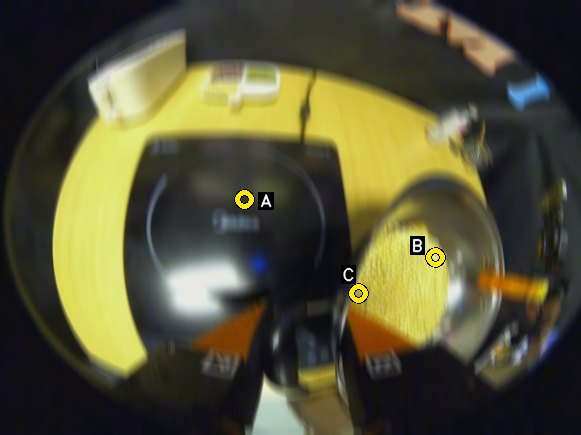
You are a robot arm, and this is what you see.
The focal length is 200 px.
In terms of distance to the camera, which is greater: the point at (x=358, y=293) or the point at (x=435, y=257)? point at (x=435, y=257)
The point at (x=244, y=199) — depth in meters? 0.213
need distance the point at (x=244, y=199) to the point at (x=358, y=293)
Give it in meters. 0.159
